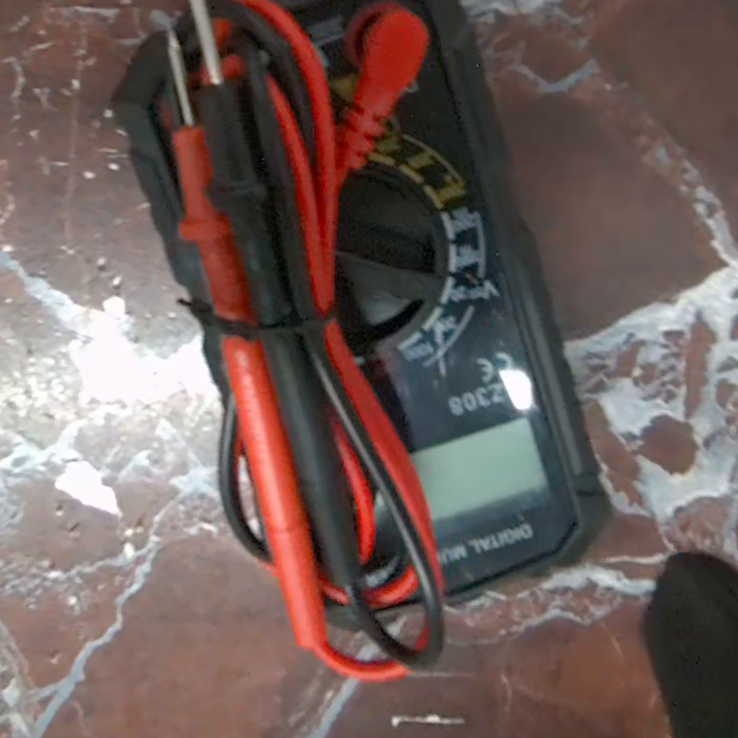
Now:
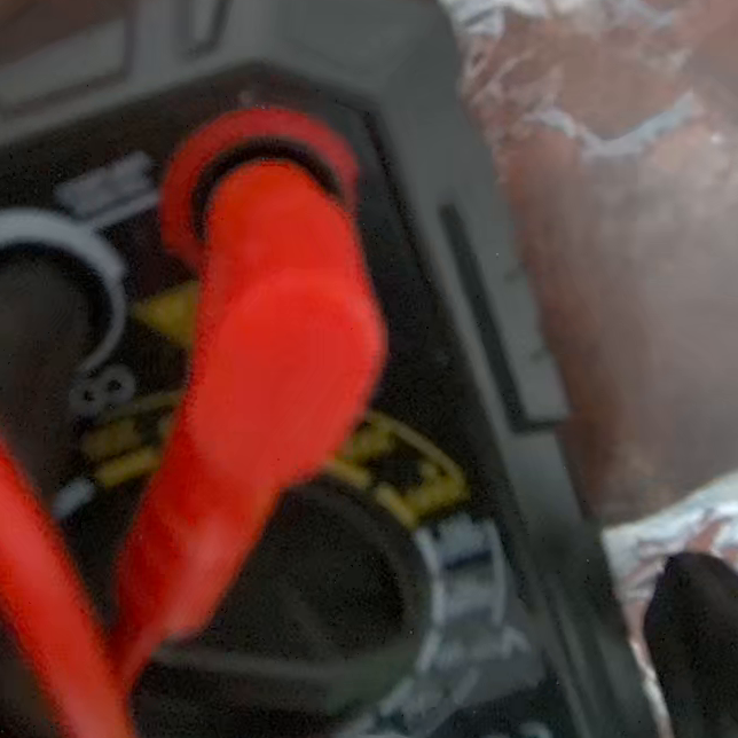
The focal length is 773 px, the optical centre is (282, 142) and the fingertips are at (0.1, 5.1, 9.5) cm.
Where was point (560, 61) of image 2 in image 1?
[523, 39]
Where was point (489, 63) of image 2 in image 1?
[487, 38]
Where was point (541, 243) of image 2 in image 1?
[515, 140]
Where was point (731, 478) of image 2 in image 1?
[641, 312]
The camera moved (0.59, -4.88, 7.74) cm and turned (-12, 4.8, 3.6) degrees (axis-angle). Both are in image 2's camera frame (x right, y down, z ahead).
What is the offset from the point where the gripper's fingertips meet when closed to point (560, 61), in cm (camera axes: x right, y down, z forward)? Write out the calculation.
In image 1: (523, 39)
Lens distortion: small
Corrected for the turn = (523, 39) rotated by (12, -4.8, -3.6) degrees = (452, -142)
Disparity in y = -142 - 61 = -203 px
Pixels from centre = -142 - 142 = -284 px
Depth = (focal length * move down - pixels from centre * move ahead) / disparity = (773 * (-4.88) - (-284) * 7.74) / (-203) = (-3772.24 - (-2198.16)) / (-203) = -1574.08 / (-203) = 7.8 cm
Right of the camera = (x - centre x) * depth / focal length = (560 - 282) * 7.8 / 773 = 2.8 cm
Down from the camera = (y - centre y) * depth / focal length = (61 - 142) * 7.8 / 773 = -0.8 cm
From the fingertips = (right, down, depth) - fingertips = (2.8, -0.8, 7.8) - (0.1, 5.1, 9.5) = (2.7, -5.9, -1.7) cm
Between the fingers? no
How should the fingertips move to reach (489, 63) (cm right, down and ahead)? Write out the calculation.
In image 1: (487, 38)
Lens distortion: small
Corrected for the turn = (487, 38) rotated by (12, -4.8, -3.6) degrees = (416, -142)
Disparity in y = -142 - 63 = -205 px
Pixels from centre = -142 - 142 = -284 px
Depth = (focal length * move down - pixels from centre * move ahead) / disparity = (773 * (-4.88) - (-284) * 7.74) / (-205) = (-3772.24 - (-2198.16)) / (-205) = -1574.08 / (-205) = 7.7 cm
Right of the camera = (x - centre x) * depth / focal length = (489 - 282) * 7.7 / 773 = 2.1 cm
Down from the camera = (y - centre y) * depth / focal length = (63 - 142) * 7.7 / 773 = -0.8 cm
From the fingertips = (right, down, depth) - fingertips = (2.1, -0.8, 7.7) - (0.1, 5.1, 9.5) = (2.0, -5.9, -1.8) cm
Between the fingers? no
